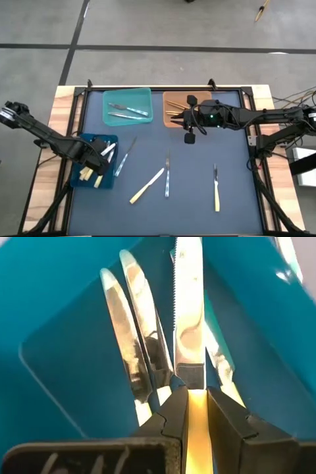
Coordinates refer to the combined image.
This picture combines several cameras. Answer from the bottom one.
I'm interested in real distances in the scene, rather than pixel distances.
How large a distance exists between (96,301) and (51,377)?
7.2 cm

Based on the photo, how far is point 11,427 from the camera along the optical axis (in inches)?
6.19

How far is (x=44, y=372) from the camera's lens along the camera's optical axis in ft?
0.595

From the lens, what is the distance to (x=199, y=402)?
90mm

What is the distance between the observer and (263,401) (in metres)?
0.158

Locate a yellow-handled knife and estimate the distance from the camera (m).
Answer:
[187,315], 0.095 m

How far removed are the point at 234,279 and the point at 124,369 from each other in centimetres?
10.7

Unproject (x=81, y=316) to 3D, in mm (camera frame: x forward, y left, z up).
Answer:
(173, 59, 31)

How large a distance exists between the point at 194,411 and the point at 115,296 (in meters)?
0.110

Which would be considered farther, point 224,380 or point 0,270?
point 224,380

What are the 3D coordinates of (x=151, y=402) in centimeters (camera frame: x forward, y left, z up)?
(16.5, 0.5, -3.6)

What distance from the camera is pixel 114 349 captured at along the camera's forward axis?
171mm

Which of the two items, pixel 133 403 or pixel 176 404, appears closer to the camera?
pixel 176 404

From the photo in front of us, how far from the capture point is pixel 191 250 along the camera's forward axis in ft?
0.313

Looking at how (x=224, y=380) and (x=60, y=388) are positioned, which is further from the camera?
(x=60, y=388)

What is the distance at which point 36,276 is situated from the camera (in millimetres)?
141

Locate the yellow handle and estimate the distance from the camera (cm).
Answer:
(195, 409), 8.9 cm

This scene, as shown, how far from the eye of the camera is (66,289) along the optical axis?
16.4 centimetres

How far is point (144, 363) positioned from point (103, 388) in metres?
0.042
